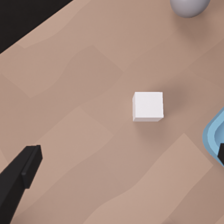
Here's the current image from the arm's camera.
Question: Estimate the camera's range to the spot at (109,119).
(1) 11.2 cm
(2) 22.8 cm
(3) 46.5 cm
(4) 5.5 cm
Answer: (2) 22.8 cm

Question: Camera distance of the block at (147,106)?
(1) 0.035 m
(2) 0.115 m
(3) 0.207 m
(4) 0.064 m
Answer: (3) 0.207 m

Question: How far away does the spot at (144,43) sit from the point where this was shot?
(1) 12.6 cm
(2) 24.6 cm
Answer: (2) 24.6 cm

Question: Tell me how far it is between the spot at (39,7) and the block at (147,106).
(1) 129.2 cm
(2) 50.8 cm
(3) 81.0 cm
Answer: (2) 50.8 cm

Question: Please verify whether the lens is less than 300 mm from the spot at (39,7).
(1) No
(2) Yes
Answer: (1) No

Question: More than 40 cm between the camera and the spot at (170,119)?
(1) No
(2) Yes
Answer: (1) No

